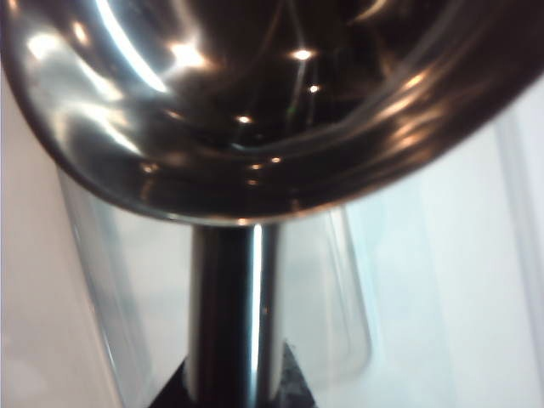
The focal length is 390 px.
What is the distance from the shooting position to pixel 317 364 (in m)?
0.185

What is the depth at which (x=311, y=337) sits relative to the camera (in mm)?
184

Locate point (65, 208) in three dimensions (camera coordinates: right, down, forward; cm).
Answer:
(-9.1, 0.3, 16.7)

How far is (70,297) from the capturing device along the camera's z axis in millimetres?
169

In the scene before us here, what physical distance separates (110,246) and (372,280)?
0.399 feet

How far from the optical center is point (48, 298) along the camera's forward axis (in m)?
0.167

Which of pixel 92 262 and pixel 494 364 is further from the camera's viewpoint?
pixel 494 364

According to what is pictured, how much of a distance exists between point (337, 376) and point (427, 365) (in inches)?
1.81

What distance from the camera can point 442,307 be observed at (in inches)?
7.53

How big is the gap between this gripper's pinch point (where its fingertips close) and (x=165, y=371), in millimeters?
98

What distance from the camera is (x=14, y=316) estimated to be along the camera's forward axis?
166mm

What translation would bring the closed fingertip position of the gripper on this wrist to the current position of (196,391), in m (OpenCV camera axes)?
(-0.007, 0.001, -0.018)

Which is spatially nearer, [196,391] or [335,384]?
[196,391]

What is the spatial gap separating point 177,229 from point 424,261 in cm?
11.9

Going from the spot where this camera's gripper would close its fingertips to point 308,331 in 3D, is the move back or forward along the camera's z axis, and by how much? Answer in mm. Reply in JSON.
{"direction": "forward", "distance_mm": 87}

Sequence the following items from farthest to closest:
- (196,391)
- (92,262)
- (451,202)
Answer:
1. (451,202)
2. (92,262)
3. (196,391)

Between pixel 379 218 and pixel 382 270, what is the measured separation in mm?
25

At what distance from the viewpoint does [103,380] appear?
0.172 metres

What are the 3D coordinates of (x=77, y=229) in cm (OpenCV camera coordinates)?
(-8.6, 1.1, 16.8)

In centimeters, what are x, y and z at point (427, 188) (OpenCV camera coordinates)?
(7.3, -0.7, 18.7)

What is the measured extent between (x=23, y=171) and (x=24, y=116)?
0.074ft

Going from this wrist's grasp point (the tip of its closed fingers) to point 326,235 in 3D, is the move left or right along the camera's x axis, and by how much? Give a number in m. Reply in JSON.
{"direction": "right", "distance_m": 0.032}

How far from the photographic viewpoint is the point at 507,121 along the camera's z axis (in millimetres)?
191

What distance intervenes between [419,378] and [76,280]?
16.8 centimetres

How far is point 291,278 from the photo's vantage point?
18.1cm

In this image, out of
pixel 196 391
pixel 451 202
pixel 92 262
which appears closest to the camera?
pixel 196 391

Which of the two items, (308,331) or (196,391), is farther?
(308,331)
